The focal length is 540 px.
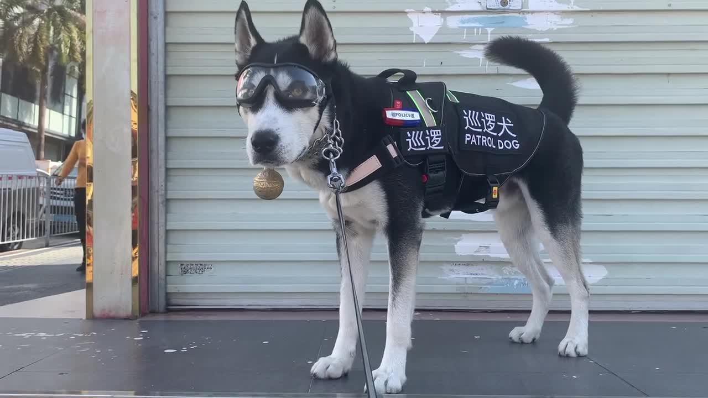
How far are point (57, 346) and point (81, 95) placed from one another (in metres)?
28.4

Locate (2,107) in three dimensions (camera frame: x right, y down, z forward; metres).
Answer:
(-16.13, -4.20, 24.89)

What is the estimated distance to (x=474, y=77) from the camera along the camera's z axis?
4.63 m

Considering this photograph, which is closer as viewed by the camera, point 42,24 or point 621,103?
point 621,103

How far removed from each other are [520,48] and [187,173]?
285 cm

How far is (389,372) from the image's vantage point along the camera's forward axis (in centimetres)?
266

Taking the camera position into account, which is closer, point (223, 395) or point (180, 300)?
point (223, 395)

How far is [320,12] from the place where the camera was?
254cm

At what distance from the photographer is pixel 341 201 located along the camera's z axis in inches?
110

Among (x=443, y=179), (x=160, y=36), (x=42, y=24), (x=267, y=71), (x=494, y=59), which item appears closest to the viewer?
(x=267, y=71)

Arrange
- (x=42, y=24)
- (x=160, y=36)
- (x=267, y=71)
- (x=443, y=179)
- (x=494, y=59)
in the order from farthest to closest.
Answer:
1. (x=42, y=24)
2. (x=160, y=36)
3. (x=494, y=59)
4. (x=443, y=179)
5. (x=267, y=71)

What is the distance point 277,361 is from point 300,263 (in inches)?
59.8

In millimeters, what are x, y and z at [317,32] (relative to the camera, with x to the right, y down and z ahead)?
(-173, -795, 2594)

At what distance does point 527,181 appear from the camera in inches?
133

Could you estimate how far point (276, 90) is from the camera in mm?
2402

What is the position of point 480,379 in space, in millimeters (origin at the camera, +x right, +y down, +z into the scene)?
(686, 975, 2930)

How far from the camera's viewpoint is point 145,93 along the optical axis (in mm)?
4422

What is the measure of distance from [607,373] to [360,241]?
157cm

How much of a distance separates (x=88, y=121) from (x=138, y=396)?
99.6 inches

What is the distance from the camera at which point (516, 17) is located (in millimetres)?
4617

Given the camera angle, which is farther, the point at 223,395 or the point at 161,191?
the point at 161,191

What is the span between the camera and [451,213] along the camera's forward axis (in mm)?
4621

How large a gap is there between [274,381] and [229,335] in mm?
1101
